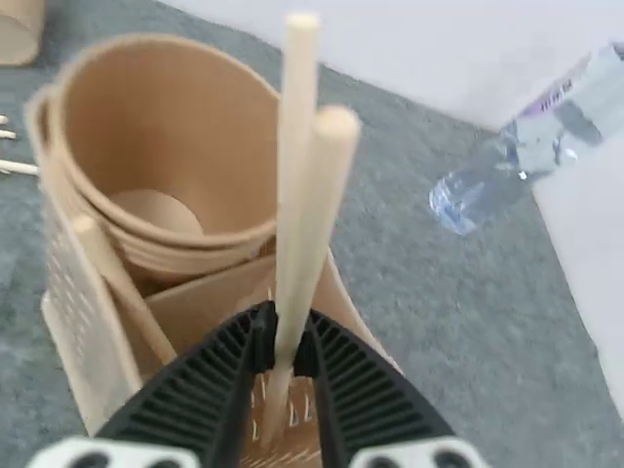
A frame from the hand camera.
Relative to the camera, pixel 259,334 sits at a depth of 11.3 cm.
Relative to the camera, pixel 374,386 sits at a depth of 9.3 cm.
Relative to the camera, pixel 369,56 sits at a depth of 49.8 cm.
